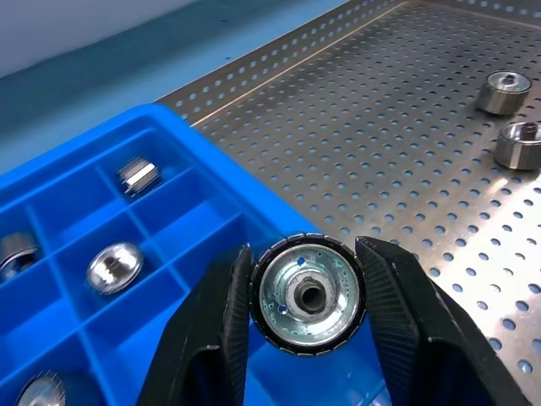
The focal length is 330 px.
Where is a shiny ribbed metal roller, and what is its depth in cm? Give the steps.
Position in the image: (517, 151)
Endpoints: (517, 123), (517, 168)
Span in pixels = 168 - 123 = 45 px
Actual span ~ 3.6 cm
Distance = focal length * actual span / span in pixels = 330 * 3.6 / 45 = 26.4 cm
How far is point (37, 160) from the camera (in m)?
0.23
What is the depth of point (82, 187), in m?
0.23
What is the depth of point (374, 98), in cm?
32.4
